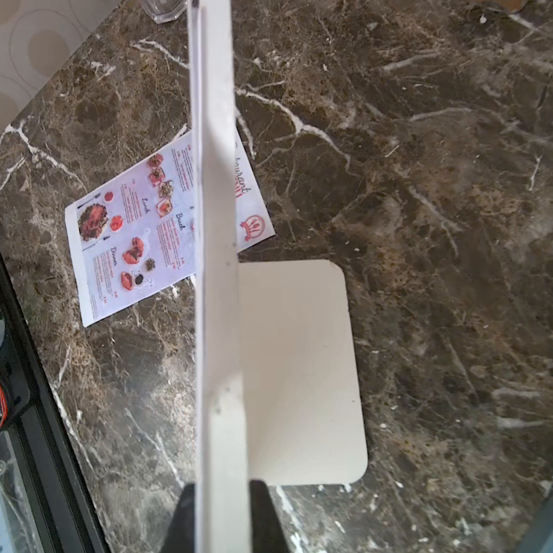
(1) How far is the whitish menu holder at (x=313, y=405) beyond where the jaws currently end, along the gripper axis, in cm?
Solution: 13.7 centimetres.
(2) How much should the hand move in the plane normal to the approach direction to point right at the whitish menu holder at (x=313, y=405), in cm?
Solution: Right by 6.3 centimetres / down by 9.2 centimetres.
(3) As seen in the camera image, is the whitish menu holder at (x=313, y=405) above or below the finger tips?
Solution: Above.
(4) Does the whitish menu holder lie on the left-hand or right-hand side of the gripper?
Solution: Right.
